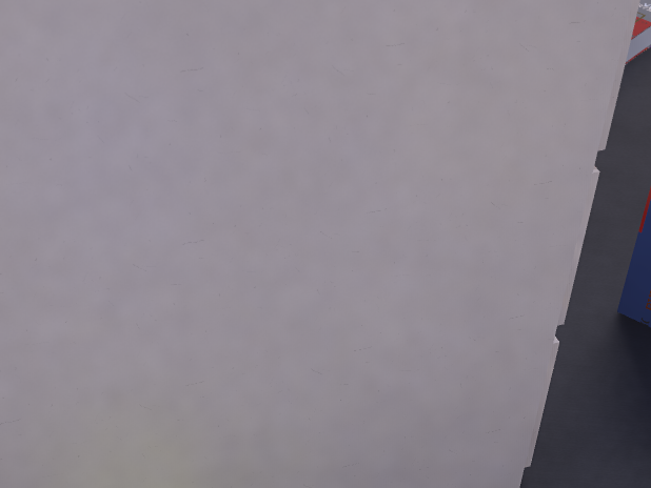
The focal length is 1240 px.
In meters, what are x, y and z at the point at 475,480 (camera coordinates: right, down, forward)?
(0.078, 0.124, 0.647)

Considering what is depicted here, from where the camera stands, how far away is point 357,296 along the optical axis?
0.534 m

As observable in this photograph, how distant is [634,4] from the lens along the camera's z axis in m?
0.502

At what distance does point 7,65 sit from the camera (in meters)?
0.412

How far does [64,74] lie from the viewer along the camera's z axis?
0.421m

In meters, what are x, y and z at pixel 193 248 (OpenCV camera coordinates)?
(-0.052, 0.002, 0.487)

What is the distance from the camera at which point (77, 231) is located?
0.463 metres

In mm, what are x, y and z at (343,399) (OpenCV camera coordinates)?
(9, 72, 572)

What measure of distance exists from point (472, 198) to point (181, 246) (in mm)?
126

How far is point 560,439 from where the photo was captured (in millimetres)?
705

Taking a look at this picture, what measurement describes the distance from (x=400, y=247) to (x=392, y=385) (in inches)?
3.28

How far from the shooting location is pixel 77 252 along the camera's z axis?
46.9 cm

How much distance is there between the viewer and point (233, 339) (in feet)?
1.721

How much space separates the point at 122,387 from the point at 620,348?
0.366 meters

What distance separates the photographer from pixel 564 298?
1.965ft
